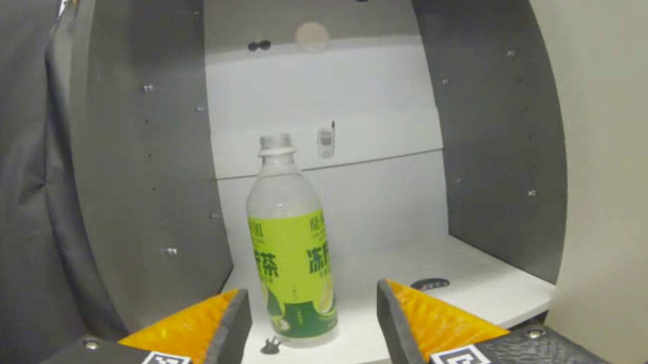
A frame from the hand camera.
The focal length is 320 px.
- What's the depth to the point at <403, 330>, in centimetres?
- around 11.1 cm
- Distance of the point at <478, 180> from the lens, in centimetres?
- around 41.8 cm
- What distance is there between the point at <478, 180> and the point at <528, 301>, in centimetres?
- around 21.4 cm
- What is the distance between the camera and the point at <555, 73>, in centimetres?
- around 21.9 cm
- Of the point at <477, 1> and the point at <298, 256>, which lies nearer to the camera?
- the point at <298, 256>
